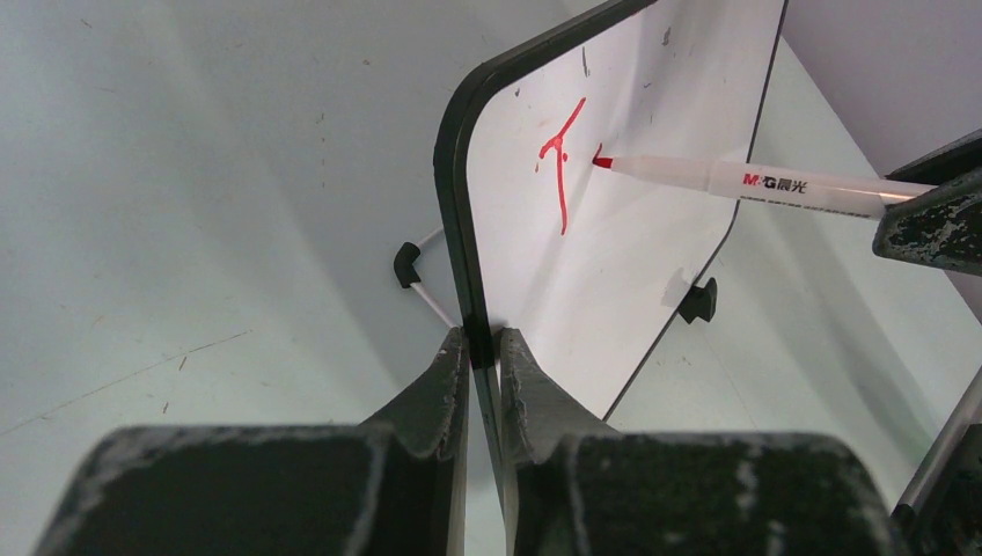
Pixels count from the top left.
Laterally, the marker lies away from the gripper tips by 9.4 centimeters right.
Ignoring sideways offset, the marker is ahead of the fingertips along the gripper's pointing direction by 1.4 centimeters.
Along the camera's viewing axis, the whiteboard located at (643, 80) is 17.0 centimeters out.
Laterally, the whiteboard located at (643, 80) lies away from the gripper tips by 5.3 centimeters right.
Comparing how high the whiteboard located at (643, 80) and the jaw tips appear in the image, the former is higher.
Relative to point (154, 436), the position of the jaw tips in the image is higher.
